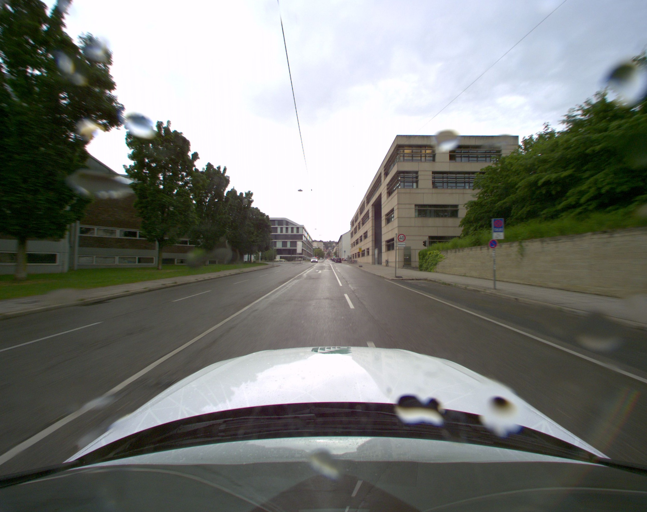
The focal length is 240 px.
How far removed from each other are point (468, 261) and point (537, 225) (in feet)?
18.5

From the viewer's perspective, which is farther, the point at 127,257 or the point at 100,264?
the point at 127,257

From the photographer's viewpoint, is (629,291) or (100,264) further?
(100,264)

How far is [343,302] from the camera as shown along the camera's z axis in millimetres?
8066

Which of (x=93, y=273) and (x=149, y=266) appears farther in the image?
(x=149, y=266)

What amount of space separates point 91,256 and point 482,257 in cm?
3501

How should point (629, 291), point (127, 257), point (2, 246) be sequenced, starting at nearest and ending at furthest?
point (629, 291) → point (2, 246) → point (127, 257)

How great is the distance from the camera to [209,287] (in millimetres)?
12751

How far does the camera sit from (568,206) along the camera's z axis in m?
13.5

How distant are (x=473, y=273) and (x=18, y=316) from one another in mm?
21249

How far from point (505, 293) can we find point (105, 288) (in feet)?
58.9

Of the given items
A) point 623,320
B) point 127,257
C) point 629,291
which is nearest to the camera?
point 623,320

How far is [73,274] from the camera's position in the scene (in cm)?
1659

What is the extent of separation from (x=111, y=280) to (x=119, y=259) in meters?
15.8

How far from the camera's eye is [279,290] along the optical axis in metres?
11.2

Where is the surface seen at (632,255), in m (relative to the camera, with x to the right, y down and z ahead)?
(10.11, 0.04, 8.05)

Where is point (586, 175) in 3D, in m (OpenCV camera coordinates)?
(12.72, -3.83, 11.91)

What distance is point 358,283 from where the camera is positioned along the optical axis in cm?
1382

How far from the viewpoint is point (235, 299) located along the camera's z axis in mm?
8791

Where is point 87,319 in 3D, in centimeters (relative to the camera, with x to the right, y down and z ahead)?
(-622, 165, 626)

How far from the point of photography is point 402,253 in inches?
1263

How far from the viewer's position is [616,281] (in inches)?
332

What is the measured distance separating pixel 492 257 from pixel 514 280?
2.19 m
